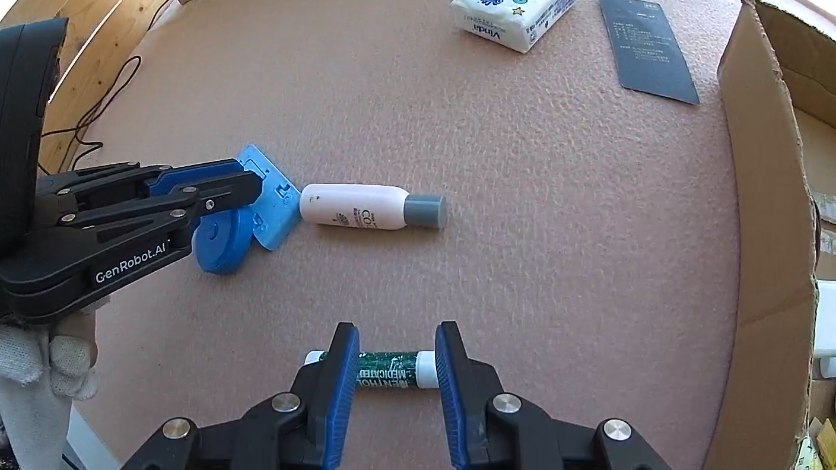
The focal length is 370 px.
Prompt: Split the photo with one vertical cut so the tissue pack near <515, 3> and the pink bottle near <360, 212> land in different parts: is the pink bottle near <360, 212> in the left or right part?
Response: Left.

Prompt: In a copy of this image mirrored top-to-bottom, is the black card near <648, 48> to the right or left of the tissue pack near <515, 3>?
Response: Right.

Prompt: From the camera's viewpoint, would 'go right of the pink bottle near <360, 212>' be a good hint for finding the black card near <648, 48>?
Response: Yes.

